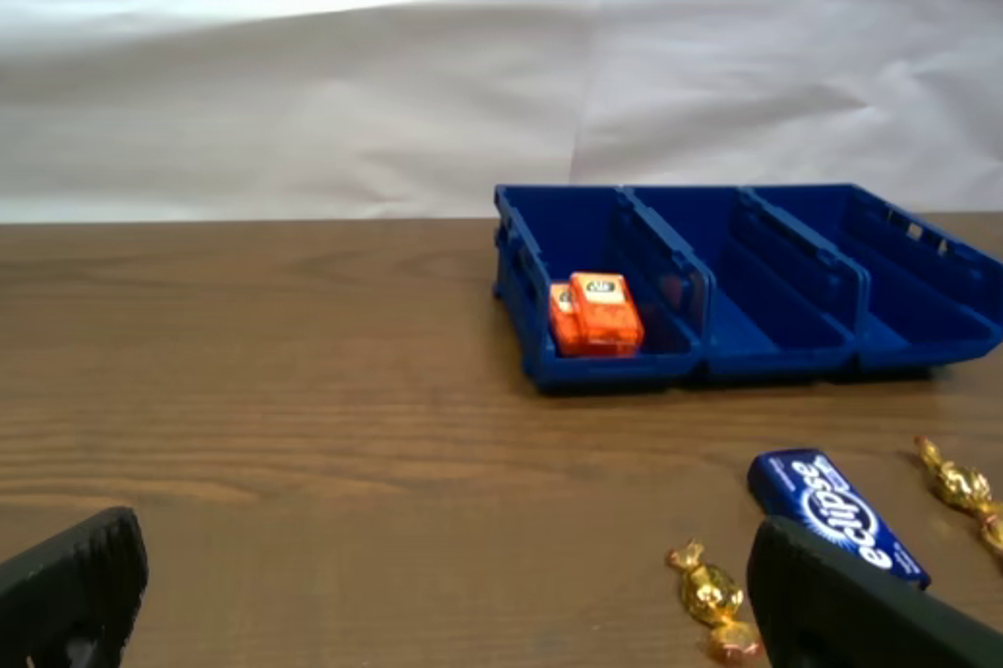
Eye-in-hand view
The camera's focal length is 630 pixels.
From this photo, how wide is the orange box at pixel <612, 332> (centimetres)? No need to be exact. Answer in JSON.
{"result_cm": 4}

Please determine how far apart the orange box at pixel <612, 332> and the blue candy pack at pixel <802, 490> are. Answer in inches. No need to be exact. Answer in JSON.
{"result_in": 5}

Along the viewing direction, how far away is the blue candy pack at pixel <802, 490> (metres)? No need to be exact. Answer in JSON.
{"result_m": 0.30}

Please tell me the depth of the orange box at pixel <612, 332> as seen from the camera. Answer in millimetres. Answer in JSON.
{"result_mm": 382}

